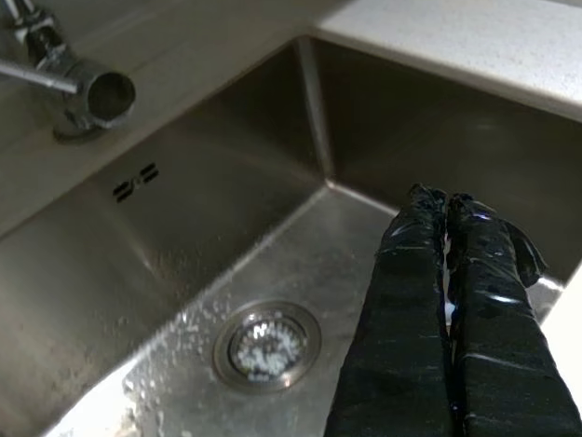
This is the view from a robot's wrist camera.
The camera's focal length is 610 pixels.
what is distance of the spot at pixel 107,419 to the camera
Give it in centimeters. About 60.9 cm
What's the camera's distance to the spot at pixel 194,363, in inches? About 25.1 in
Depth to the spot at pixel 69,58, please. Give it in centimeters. About 53.1 cm
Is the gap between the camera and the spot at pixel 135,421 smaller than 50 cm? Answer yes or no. No
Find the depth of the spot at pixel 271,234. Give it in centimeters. About 74.6 cm
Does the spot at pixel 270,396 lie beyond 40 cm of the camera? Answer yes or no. Yes
